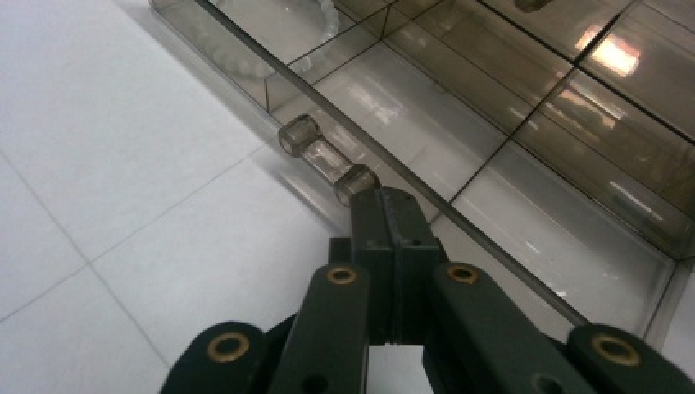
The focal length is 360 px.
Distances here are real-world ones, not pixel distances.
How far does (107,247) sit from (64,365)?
1.24 inches

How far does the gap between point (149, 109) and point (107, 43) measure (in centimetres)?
4.0

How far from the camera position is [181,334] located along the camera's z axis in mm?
96

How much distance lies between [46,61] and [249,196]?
0.10 metres

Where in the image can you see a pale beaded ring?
[276,36]

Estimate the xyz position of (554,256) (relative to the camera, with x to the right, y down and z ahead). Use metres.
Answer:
(0.073, 0.021, 0.125)

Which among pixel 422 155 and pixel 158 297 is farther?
pixel 422 155

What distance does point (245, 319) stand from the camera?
0.329 feet

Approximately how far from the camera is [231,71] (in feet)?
0.47

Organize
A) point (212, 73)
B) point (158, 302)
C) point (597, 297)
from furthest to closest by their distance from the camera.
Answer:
point (212, 73) > point (597, 297) > point (158, 302)

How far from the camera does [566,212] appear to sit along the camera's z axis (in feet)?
0.44

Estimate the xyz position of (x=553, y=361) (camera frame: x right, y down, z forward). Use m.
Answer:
(0.028, 0.022, 0.048)

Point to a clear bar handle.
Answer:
(325, 158)

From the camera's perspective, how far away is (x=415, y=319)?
7.1 cm

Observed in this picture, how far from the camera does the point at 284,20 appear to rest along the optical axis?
0.538ft

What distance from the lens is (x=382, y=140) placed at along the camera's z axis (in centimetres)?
13.8

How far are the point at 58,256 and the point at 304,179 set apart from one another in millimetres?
75

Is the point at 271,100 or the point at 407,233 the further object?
the point at 271,100

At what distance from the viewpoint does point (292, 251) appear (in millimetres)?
112
